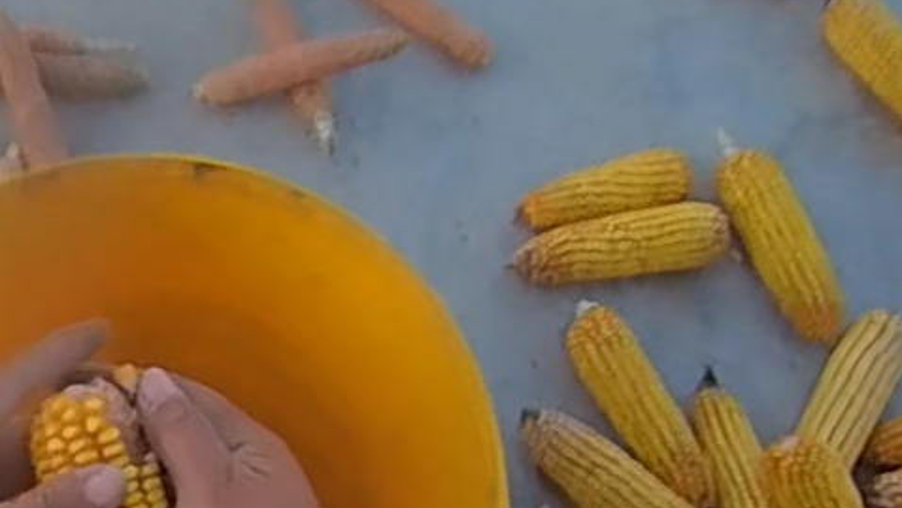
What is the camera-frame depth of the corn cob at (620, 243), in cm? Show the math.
Opposite edges: (509, 266), (730, 228)
Real size across the line of sight ≈ 17.7 cm
Size in the image = sqrt((730 - 509)^2 + (266 - 228)^2) = 224 px
Focal length ≈ 1140 px
Distance = focal length * real size / size in the image = 1140 * 17.7 / 224 = 90.1 cm
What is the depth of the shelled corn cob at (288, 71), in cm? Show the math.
Opposite edges: (194, 95), (405, 33)
Real size across the line of sight ≈ 18.2 cm
Size in the image = sqrt((405 - 194)^2 + (95 - 33)^2) = 220 px
Distance = focal length * real size / size in the image = 1140 * 18.2 / 220 = 94.3 cm
